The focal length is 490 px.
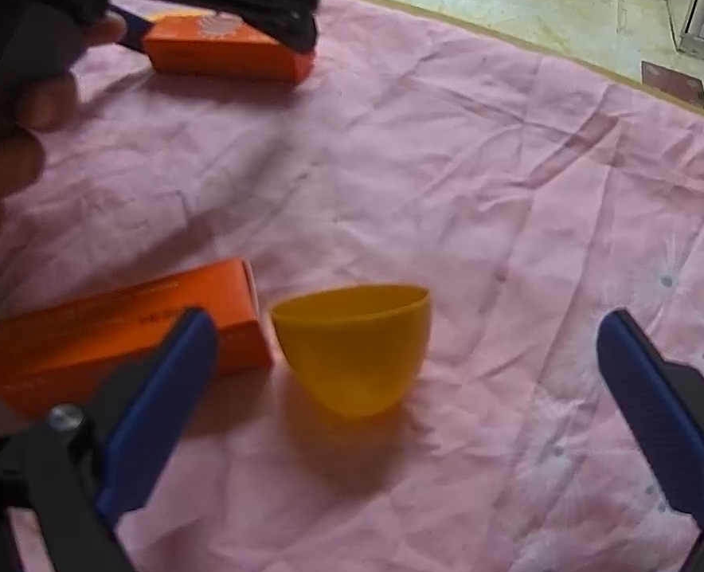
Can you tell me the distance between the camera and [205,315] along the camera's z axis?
0.11 meters

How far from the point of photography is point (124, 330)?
12.6 cm

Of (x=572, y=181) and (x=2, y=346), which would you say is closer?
(x=2, y=346)

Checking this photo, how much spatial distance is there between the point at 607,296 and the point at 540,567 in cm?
9.0

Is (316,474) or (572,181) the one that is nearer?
(316,474)

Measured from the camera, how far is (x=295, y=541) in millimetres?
117

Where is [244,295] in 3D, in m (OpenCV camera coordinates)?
(-0.029, 0.003, 0.131)

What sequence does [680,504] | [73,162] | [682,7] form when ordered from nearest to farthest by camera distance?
[680,504] < [73,162] < [682,7]

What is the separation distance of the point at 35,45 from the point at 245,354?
11.5 centimetres

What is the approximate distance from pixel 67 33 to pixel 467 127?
0.16 m

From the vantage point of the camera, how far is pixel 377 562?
11.2 cm

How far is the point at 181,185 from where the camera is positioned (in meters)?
0.19

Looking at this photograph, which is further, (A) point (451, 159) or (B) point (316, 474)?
(A) point (451, 159)

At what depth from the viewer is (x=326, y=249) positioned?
0.17 meters

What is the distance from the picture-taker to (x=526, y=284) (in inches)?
6.03

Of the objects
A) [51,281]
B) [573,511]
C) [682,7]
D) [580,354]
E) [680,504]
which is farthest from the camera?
[682,7]

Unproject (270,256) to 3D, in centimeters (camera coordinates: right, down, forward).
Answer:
(-2.8, -1.0, 16.7)

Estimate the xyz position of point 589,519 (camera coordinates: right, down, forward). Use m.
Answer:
(0.060, 0.066, 0.111)

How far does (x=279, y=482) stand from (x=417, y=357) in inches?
2.02

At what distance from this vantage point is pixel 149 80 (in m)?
0.23

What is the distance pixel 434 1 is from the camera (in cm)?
175.1

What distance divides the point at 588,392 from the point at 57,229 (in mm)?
204

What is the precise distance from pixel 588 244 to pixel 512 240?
0.093 ft
